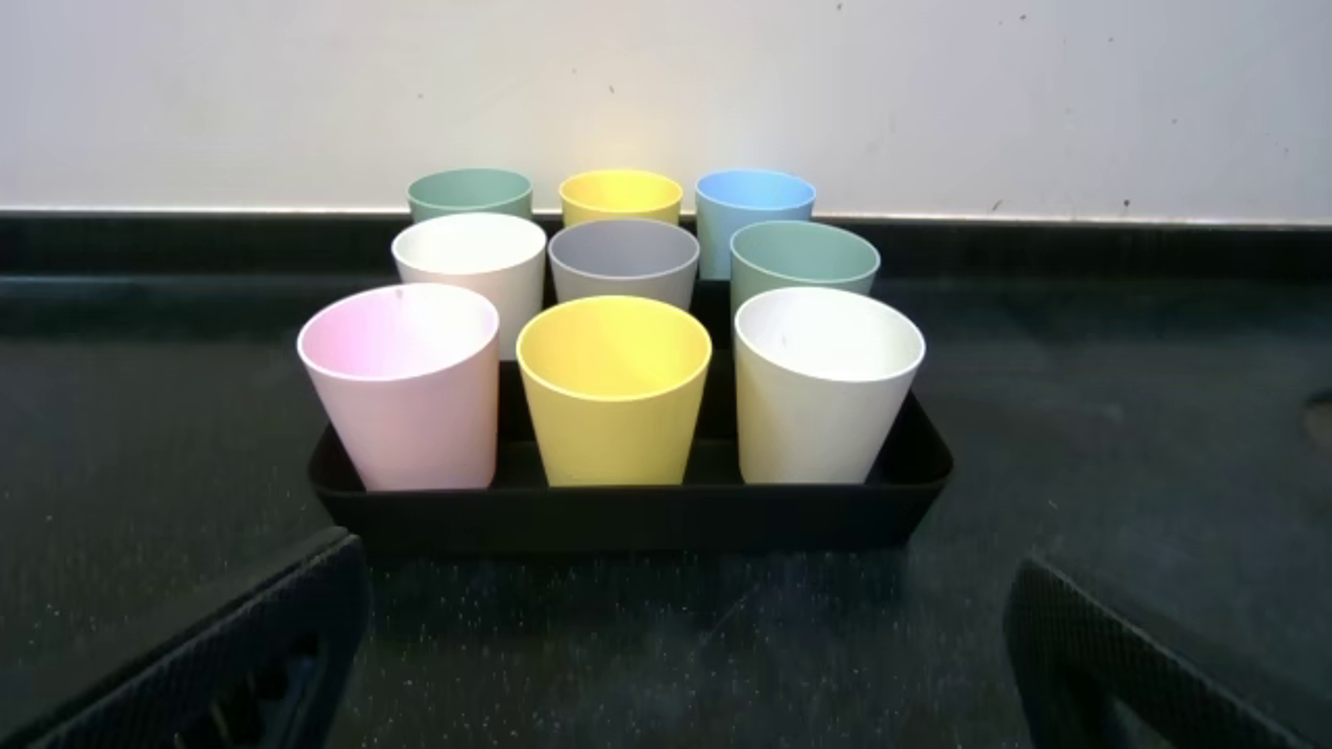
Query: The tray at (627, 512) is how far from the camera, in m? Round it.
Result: Roughly 0.27 m from the viewpoint.
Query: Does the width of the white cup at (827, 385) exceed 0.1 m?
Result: No
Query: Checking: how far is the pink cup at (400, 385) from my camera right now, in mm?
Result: Estimated at 247 mm.
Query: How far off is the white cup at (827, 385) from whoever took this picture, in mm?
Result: Roughly 247 mm from the viewpoint.
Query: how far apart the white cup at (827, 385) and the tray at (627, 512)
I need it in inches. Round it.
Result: Somewhere around 4 in.
